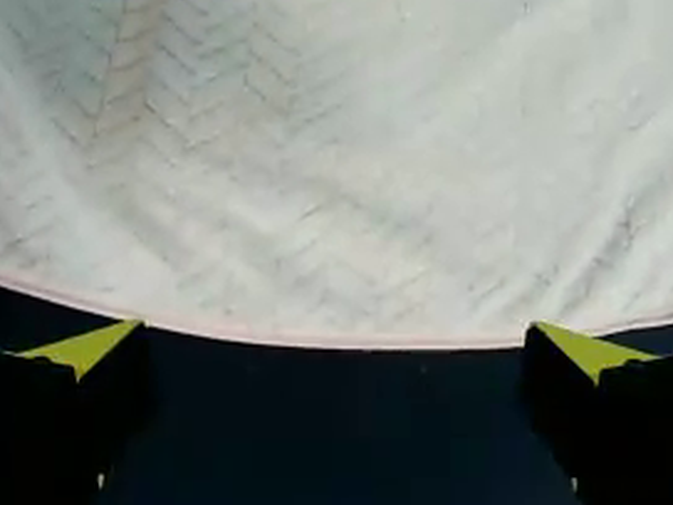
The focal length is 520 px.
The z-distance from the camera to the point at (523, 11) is twenty-seven centimetres.
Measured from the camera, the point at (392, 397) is twenty-seven centimetres away.
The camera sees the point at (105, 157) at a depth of twenty-five centimetres.
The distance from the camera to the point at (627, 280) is twenty-eight centimetres.
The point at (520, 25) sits twenty-seven centimetres from the camera.
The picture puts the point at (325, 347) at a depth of twenty-six centimetres.
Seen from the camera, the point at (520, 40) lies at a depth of twenty-seven centimetres.
